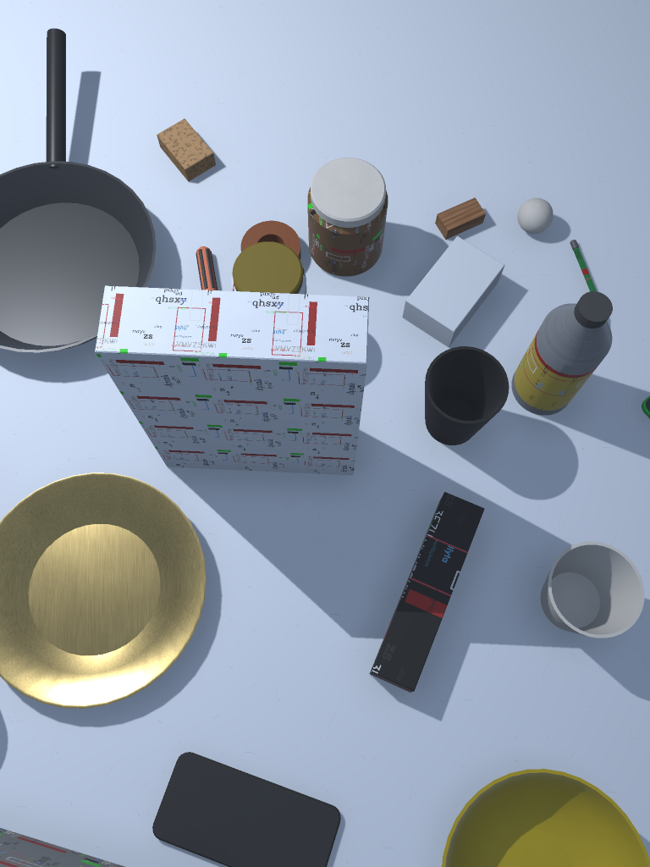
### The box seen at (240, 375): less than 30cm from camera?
nope

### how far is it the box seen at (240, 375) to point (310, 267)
35.6cm

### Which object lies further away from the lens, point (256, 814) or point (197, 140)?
point (197, 140)

